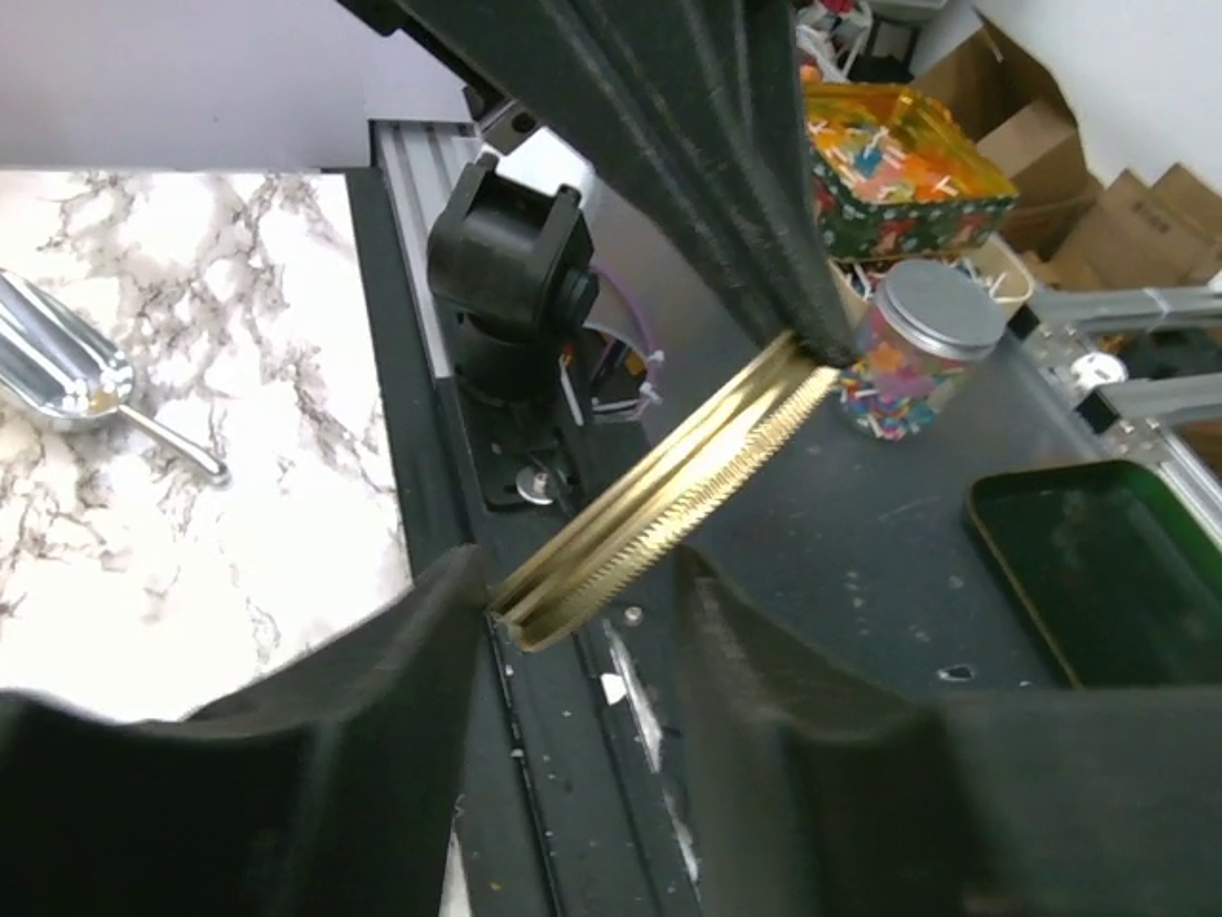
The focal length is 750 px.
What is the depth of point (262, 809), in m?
0.051
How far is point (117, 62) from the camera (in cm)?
53.7
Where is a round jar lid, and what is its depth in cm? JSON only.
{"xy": [936, 306], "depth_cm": 49.2}
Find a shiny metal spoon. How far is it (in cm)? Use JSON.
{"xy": [65, 373], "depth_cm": 40.0}
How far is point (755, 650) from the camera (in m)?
0.089
